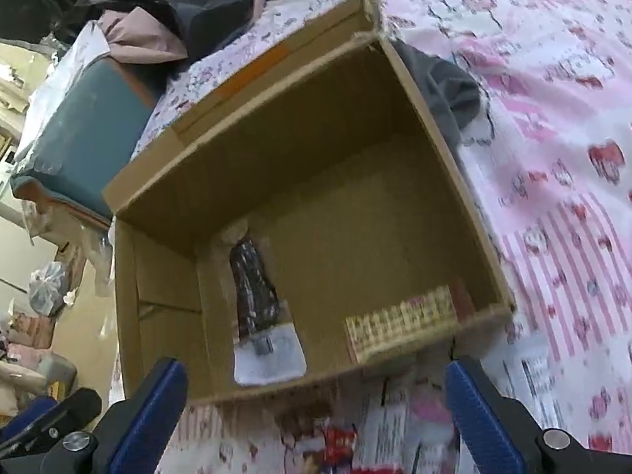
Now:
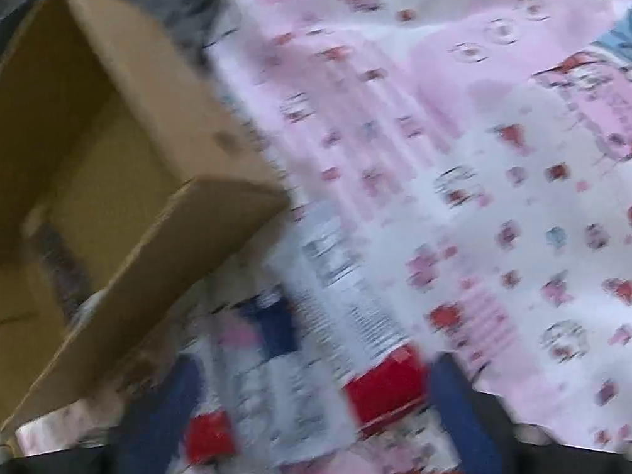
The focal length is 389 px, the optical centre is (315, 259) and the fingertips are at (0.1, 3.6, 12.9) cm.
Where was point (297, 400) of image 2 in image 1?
out of view
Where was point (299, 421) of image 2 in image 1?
out of view
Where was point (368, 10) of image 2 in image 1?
[608, 180]
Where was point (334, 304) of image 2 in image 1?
[535, 413]
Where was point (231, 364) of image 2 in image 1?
[417, 431]
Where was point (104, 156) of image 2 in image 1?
[342, 204]
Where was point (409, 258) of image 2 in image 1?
[593, 394]
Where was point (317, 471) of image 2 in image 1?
out of view
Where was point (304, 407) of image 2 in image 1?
out of view
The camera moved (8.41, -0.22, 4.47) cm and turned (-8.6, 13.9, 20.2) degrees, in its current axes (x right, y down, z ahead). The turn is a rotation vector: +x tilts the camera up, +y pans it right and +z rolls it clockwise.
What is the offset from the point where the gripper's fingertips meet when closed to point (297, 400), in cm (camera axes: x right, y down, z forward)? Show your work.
Same point in image 1: out of view, so can't triangulate
Depth by eye: about 18.1 cm
Right of the camera: about -0.9 cm
Down from the camera: about 6.9 cm
Offset = (right, down, depth) - fingertips = (-0.9, 6.9, 18.1) - (0.1, 3.6, 12.9) = (-1.0, 3.3, 5.2) cm
Between the fingers? no
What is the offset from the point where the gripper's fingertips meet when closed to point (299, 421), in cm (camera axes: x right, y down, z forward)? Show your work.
Same point in image 1: out of view, so can't triangulate
Depth by eye: about 17.6 cm
Right of the camera: about -0.8 cm
Down from the camera: about 7.8 cm
Offset = (right, down, depth) - fingertips = (-0.8, 7.8, 17.6) - (0.1, 3.6, 12.9) = (-0.9, 4.2, 4.7) cm
Between the fingers? no
